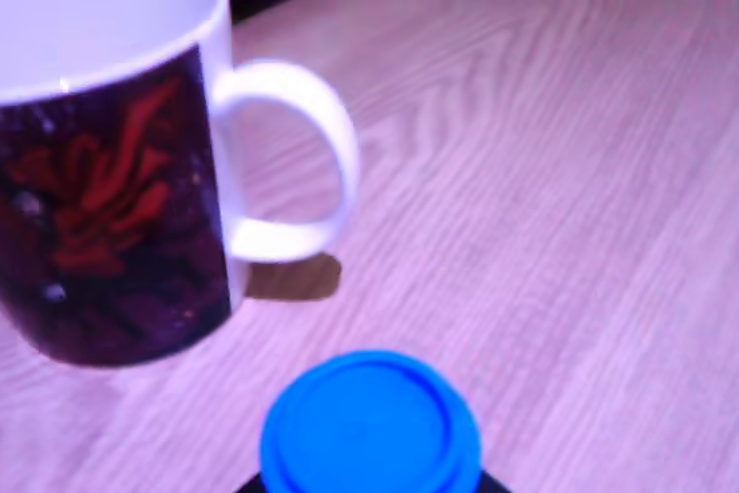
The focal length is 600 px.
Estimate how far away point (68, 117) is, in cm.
10.8
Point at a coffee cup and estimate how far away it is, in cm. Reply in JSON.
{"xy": [86, 215], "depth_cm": 12.4}
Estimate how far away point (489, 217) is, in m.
0.205
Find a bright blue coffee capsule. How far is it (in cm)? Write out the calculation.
Position in the image: (371, 448)
Edges: (260, 454), (481, 454)
Size in the image = 481 - 260 = 221 px
True size ≈ 3.2 cm
Distance from the camera = focal length × true size / size in the image = 600 × 3.2 / 221 = 8.7 cm
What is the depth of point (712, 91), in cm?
25.8
